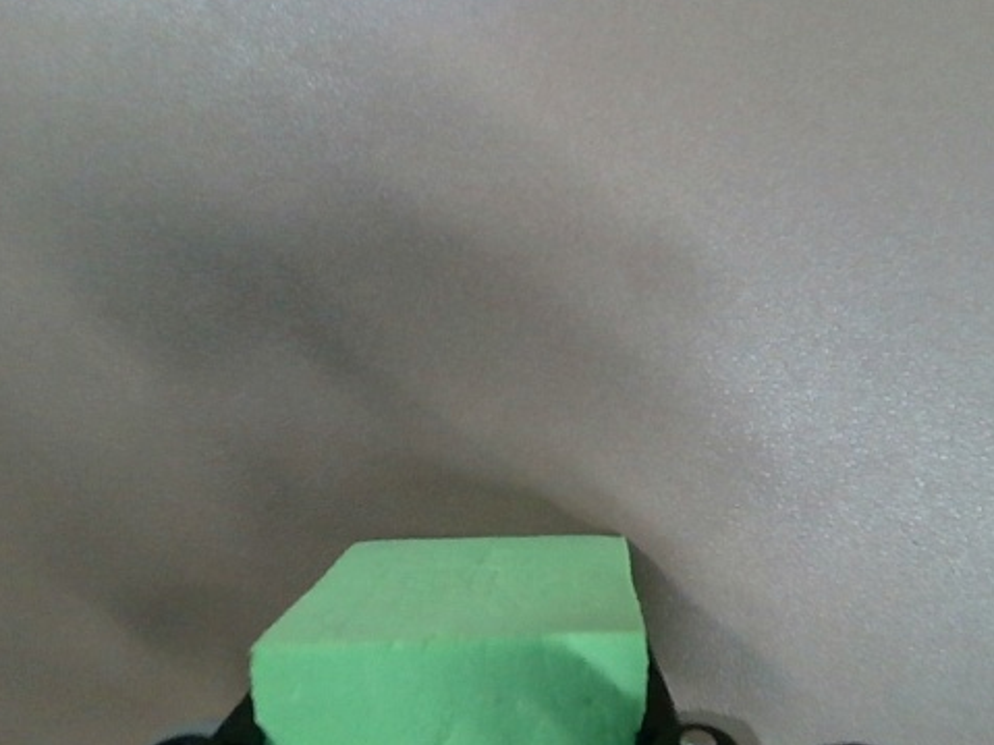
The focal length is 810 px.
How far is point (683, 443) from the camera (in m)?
0.168
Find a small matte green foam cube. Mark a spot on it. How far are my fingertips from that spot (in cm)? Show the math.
Where the fingertips would meet: pixel (468, 662), depth ≈ 16.4 cm
Small matte green foam cube: pixel (449, 690), depth ≈ 11.8 cm
Ahead = object depth − fingertip depth = 11.8 − 16.4 = -4.6 cm
Right of the fingertips ≈ 0.0 cm
Down from the fingertips ≈ -1.3 cm
Total distance = √(ahead² + right² + down²) = √((-4.6)² + 0.0² + (-1.3)²) = 4.8 cm
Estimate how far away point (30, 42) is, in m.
0.176
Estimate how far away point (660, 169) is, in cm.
16.5
